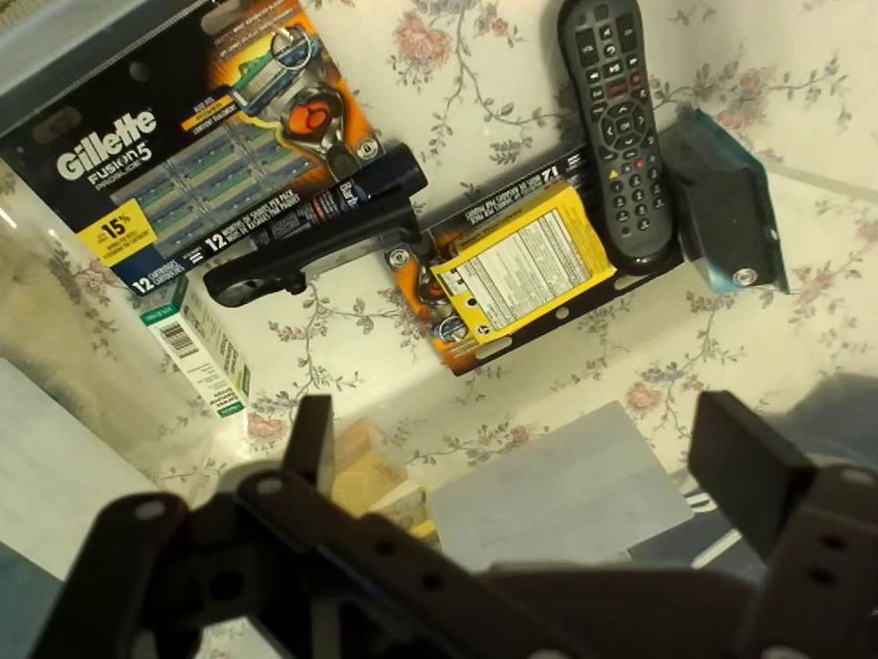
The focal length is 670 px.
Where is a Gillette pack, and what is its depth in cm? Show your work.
Location: (167, 156)
Edge pixels: (51, 208), (323, 44)
Span in the image = sqrt((323 - 51)^2 + (208 - 44)^2) = 318 px
True span ≈ 20.0 cm
Distance = focal length * true span / span in the image = 670 * 20.0 / 318 = 42.1 cm
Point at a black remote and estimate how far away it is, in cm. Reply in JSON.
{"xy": [624, 137], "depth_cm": 42.7}
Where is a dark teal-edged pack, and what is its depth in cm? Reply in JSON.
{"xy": [726, 200], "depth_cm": 41.0}
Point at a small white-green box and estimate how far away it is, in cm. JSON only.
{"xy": [194, 352], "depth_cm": 48.1}
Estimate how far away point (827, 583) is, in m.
0.084
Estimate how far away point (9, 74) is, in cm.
16.5
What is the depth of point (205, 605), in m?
0.114
